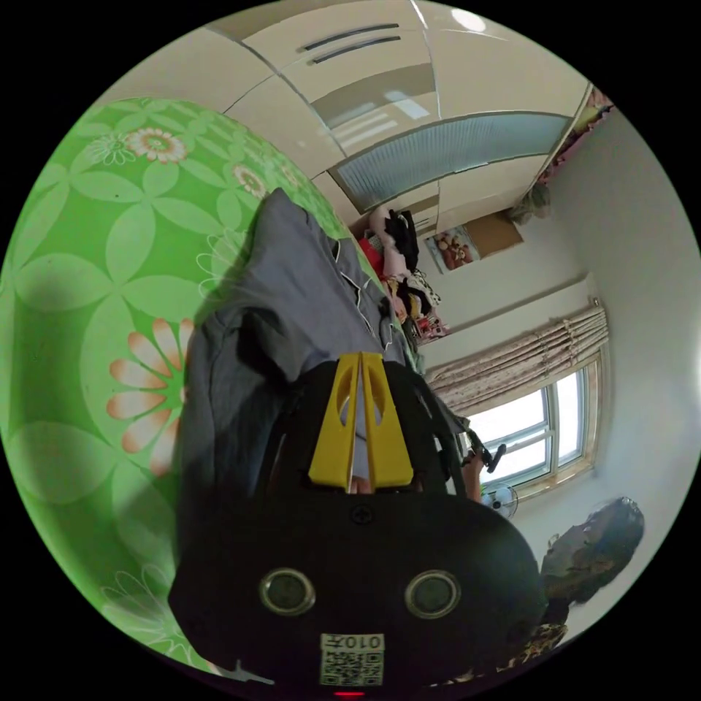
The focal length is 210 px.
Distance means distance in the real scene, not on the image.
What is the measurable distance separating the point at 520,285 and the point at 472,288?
0.635 meters

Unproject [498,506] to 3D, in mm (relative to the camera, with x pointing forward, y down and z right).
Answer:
(1819, 1911, 1891)

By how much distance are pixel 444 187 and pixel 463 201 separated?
0.413 m

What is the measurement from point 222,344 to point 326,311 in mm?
180

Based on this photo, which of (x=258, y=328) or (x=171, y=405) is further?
(x=258, y=328)

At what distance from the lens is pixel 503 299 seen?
1.980 metres

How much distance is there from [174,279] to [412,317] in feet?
6.595

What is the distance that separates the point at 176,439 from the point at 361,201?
132.7cm

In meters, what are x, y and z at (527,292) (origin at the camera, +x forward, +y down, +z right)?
(1.843, -0.785, 2.102)

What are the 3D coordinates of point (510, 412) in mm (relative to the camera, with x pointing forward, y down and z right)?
(2401, 783, 2295)

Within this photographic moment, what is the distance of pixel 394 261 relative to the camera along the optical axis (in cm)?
116.7

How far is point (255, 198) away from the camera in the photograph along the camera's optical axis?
21.4cm

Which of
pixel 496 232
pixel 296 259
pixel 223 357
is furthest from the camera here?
pixel 496 232

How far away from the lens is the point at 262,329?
13.2 cm

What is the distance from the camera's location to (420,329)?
92.52 inches

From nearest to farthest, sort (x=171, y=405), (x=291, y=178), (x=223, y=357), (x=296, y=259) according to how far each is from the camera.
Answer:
1. (x=171, y=405)
2. (x=223, y=357)
3. (x=296, y=259)
4. (x=291, y=178)

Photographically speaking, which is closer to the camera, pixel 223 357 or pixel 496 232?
pixel 223 357

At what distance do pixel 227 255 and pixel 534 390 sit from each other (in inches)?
117.69

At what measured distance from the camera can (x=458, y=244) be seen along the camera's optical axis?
203.4 centimetres

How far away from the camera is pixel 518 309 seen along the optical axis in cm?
187.4

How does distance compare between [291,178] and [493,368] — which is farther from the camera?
[493,368]

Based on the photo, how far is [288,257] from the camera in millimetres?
221

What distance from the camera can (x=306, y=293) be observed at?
24.2 cm
